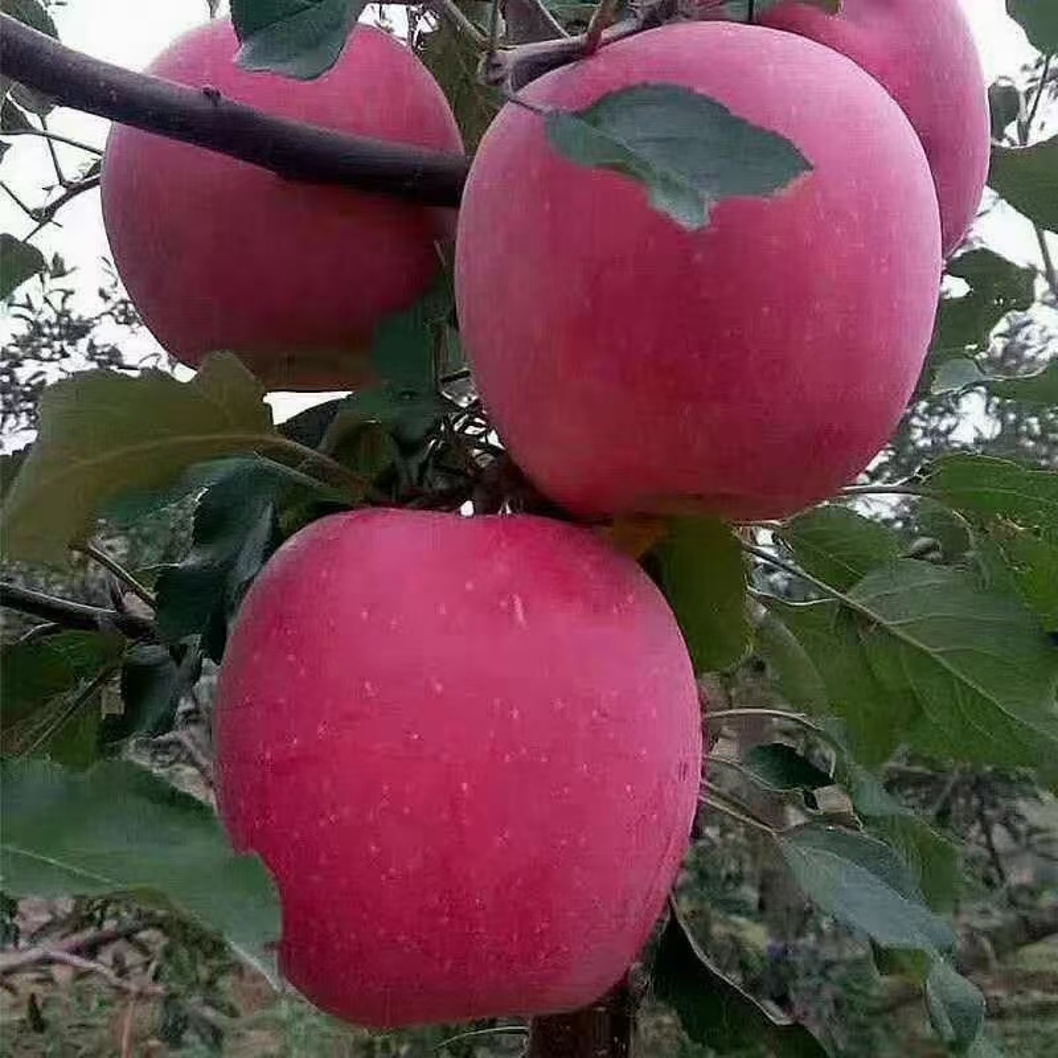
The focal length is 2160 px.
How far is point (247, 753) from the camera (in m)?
0.423
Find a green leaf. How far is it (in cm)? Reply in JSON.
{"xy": [677, 148], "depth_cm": 37.0}
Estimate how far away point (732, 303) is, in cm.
39.6
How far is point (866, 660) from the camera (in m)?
0.541
